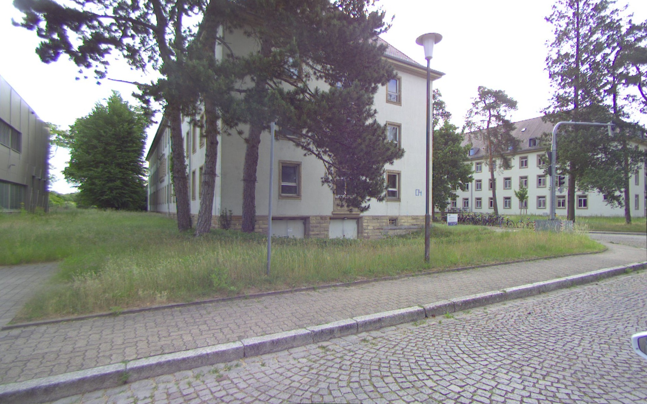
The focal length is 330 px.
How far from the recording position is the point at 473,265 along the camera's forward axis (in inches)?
320

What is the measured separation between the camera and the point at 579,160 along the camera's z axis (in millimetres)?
30448

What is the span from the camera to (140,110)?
9806 millimetres

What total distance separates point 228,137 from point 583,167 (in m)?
29.3

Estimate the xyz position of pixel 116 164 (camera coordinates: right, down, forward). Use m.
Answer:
(-29.90, -5.50, 47.31)

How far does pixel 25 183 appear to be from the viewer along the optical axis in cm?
2937

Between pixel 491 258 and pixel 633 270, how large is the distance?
3.73 meters

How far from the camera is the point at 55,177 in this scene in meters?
76.6

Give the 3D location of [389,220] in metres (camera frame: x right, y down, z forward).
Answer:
(4.75, 1.15, 24.91)

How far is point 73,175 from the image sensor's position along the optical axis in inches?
1638

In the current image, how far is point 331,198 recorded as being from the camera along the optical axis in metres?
21.8

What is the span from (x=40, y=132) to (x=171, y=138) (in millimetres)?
30401

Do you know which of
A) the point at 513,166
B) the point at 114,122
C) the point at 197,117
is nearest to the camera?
the point at 197,117

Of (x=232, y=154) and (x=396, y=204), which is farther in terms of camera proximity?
(x=396, y=204)

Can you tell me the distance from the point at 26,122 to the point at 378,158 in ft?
111

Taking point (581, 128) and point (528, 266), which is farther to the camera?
point (581, 128)

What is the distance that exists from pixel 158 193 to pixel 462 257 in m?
50.0

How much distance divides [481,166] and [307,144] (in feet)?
192

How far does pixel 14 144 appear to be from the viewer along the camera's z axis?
26988 millimetres

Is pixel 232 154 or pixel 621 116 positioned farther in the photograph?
pixel 621 116

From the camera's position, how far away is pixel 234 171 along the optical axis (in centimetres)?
1854

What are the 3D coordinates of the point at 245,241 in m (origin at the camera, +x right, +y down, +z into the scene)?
(-2.60, 1.14, 10.67)

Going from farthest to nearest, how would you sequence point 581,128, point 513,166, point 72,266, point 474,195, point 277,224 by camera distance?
point 474,195, point 513,166, point 581,128, point 277,224, point 72,266
